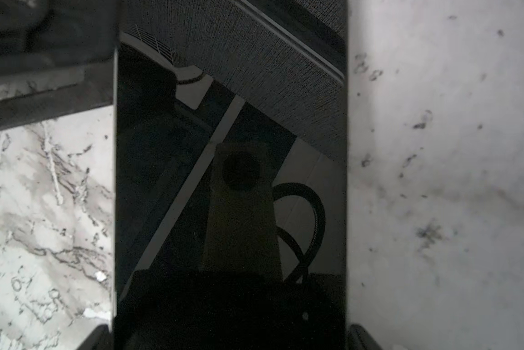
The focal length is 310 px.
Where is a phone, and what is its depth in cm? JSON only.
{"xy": [230, 279], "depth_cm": 9.2}
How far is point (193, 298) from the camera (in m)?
0.092
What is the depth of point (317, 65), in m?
0.091
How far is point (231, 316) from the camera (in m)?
0.092
